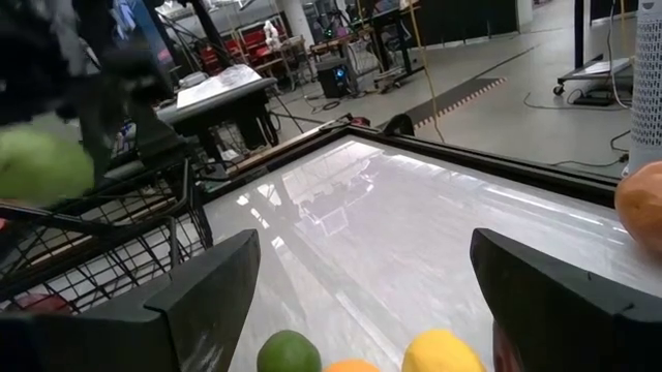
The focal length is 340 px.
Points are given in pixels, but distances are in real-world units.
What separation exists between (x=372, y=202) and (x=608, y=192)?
0.27 metres

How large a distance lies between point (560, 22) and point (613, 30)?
1.72m

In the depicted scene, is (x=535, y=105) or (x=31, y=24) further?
(x=535, y=105)

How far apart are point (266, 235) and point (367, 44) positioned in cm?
485.4

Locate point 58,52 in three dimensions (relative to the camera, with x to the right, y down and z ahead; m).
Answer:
(-0.217, -0.108, 0.259)

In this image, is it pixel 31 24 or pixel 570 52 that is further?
pixel 570 52

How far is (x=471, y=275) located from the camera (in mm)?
300

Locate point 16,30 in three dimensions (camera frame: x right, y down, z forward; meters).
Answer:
(-0.228, -0.113, 0.236)

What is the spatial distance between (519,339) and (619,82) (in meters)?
3.43

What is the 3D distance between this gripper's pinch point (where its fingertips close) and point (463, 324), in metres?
0.20

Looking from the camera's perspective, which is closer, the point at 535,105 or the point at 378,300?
the point at 378,300

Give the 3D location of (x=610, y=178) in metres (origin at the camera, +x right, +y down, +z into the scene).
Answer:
(0.283, -0.011, 0.337)

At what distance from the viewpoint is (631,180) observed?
267 mm

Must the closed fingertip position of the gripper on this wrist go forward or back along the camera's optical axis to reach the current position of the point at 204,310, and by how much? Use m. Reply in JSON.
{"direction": "back", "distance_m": 0.039}

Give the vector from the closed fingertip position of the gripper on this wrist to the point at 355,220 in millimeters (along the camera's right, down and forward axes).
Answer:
(17, 24, 339)

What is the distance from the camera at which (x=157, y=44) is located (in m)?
0.92

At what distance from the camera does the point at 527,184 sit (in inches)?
15.48

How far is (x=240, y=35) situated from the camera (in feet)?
14.08

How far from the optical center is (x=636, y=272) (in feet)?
0.82

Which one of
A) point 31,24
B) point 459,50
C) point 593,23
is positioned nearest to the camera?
point 31,24

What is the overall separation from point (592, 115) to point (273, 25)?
3.78m

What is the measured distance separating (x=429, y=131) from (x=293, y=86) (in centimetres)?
267.6

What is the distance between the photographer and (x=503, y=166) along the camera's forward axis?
42.9 centimetres

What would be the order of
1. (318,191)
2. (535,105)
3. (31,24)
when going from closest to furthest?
(31,24), (318,191), (535,105)

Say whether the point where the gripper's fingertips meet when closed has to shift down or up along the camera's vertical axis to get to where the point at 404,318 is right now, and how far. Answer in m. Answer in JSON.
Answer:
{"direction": "down", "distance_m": 0.092}

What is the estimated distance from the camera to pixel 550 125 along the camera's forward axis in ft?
8.15

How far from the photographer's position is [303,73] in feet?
16.16
